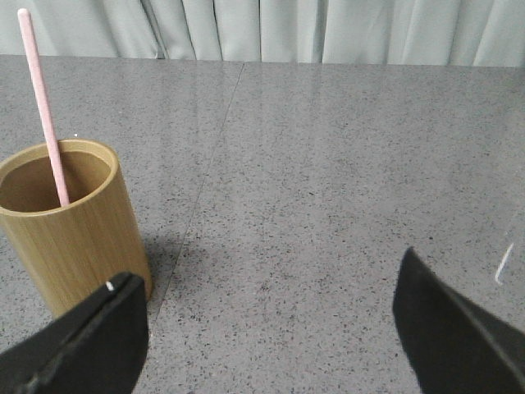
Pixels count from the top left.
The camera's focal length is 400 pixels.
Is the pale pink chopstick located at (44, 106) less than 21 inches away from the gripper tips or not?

Yes

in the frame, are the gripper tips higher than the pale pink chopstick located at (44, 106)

No.

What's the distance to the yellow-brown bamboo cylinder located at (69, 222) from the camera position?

9.6 inches or so.

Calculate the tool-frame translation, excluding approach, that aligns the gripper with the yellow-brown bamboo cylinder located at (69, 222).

The gripper should go 4.7 inches left and 1.4 inches down.

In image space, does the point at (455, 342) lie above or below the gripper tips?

The point at (455, 342) appears below the gripper tips in the photo.

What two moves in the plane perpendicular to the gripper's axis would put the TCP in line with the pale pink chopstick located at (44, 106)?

The sideways and vertical offset from the gripper's axis to the pale pink chopstick located at (44, 106) is 6.0 inches left and 1.0 inches up.

